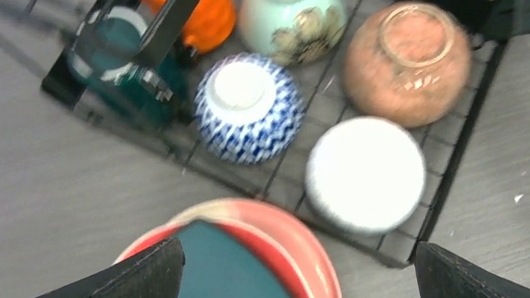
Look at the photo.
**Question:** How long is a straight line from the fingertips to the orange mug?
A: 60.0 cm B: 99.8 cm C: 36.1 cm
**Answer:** C

